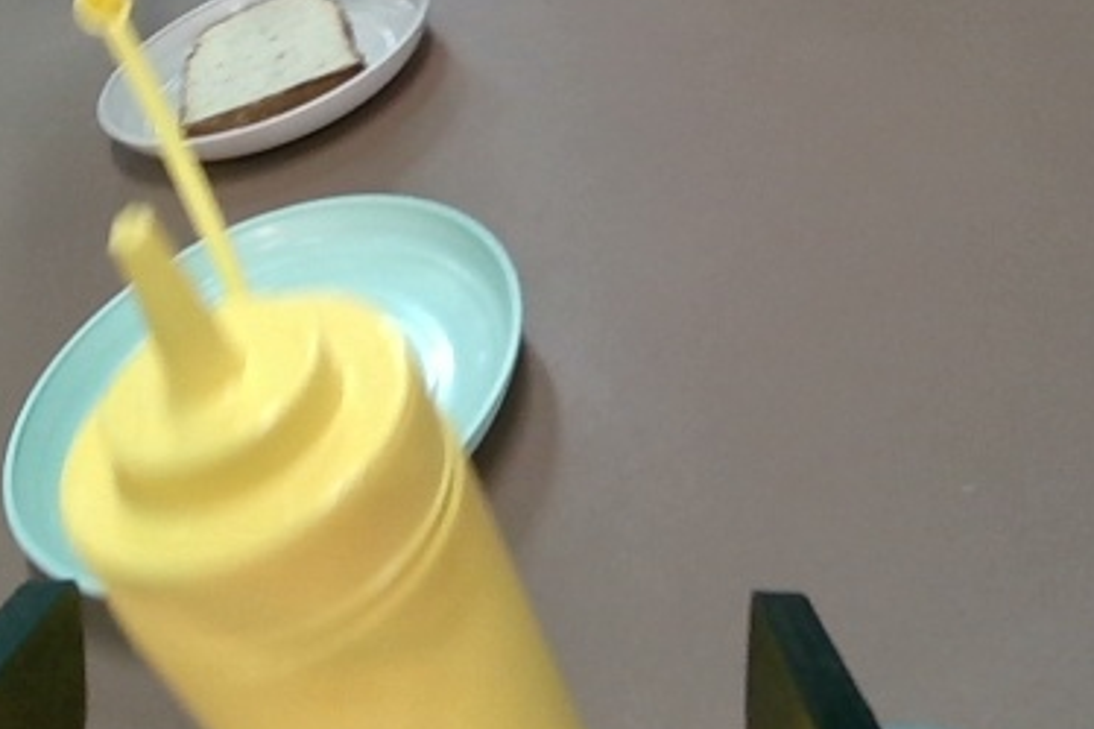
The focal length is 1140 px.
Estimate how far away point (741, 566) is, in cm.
32.5
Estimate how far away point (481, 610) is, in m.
0.18
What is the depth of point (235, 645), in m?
0.16
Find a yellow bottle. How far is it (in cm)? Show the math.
Position in the image: (334, 642)
Edges: (99, 580), (432, 395)
Size in pixels = sqrt((432 - 99)**2 + (580 - 395)**2) = 381 px
Physical size ~ 5.3 cm
Distance = focal length * physical size / size in pixels = 1140 * 5.3 / 381 = 15.9 cm
